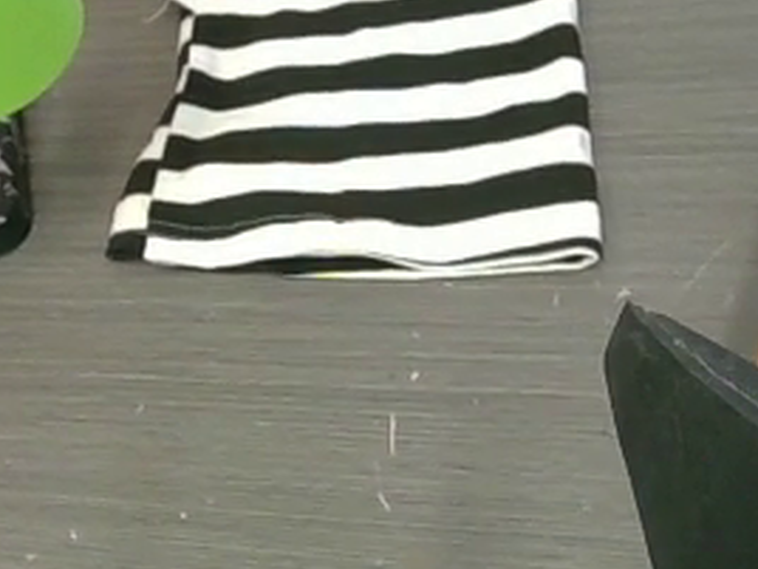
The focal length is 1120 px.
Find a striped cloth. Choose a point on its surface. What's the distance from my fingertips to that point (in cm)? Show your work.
Where the fingertips would meet: pixel (285, 336), depth ≈ 14.9 cm
Striped cloth: pixel (377, 117), depth ≈ 50.0 cm
Forward = object depth - fingertip depth = 50.0 - 14.9 = 35.1 cm
Right of the fingertips ≈ 3.6 cm
Down from the fingertips ≈ -5.6 cm
Total distance = √(forward² + right² + down²) = √(35.1² + 3.6² + (-5.6)²) = 35.7 cm
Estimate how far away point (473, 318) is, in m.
0.44
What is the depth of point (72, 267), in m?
0.51
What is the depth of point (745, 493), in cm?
10.6
